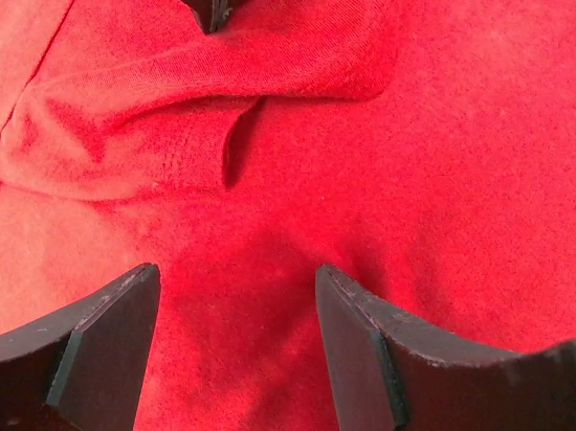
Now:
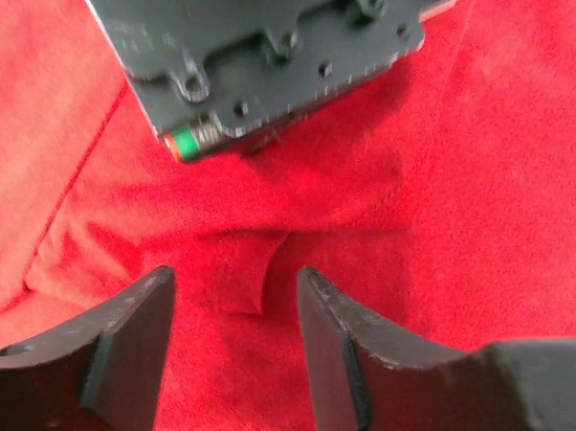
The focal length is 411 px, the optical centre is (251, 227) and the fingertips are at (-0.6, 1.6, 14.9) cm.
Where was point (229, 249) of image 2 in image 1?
[191, 121]
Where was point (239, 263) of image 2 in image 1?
[201, 135]
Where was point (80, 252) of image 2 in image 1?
[41, 134]
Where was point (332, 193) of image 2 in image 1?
[296, 55]
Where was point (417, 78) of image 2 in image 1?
out of view
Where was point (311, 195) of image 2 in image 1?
[274, 58]
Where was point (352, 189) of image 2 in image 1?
[316, 49]
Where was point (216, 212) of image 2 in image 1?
[177, 80]
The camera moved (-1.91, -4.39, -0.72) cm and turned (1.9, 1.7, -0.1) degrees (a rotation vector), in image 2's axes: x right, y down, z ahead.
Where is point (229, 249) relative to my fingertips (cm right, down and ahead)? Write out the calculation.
In image 1: (191, 121)
Lens distortion: small
With the camera's turn undone = (191, 121) rotated by (-1.9, -1.7, 0.1) degrees = (179, 135)
Shift in y = 135 - 249 = -114 px
Pixels from centre = 135 - 227 = -92 px
Depth = (focal length * move down - pixels from centre * move ahead) / shift = (411 * (-4.39) - (-92) * (-0.72)) / (-114) = (-1804.29 - 66.24) / (-114) = -1870.53 / (-114) = 16.4 cm
Right of the camera = (x - centre x) * depth / focal length = (229 - 251) * 16.4 / 411 = -0.9 cm
Down from the camera = (y - centre y) * depth / focal length = (249 - 227) * 16.4 / 411 = 0.9 cm
From the fingertips = (right, down, depth) - fingertips = (-0.9, 0.9, 16.4) - (-0.6, 1.6, 14.9) = (-0.3, -0.7, 1.5) cm
Is that point where the fingertips would close? maybe
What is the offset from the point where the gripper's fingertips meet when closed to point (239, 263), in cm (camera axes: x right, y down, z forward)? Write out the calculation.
In image 1: (201, 135)
Lens distortion: small
With the camera's turn undone = (201, 135) rotated by (-1.9, -1.7, 0.1) degrees = (189, 149)
Shift in y = 149 - 263 = -114 px
Pixels from centre = 149 - 227 = -78 px
Depth = (focal length * move down - pixels from centre * move ahead) / shift = (411 * (-4.39) - (-78) * (-0.72)) / (-114) = (-1804.29 - 56.16) / (-114) = -1860.45 / (-114) = 16.3 cm
Right of the camera = (x - centre x) * depth / focal length = (239 - 251) * 16.3 / 411 = -0.5 cm
Down from the camera = (y - centre y) * depth / focal length = (263 - 227) * 16.3 / 411 = 1.4 cm
From the fingertips = (right, down, depth) - fingertips = (-0.5, 1.4, 16.3) - (-0.6, 1.6, 14.9) = (0.1, -0.2, 1.4) cm
Is that point where the fingertips would close? maybe
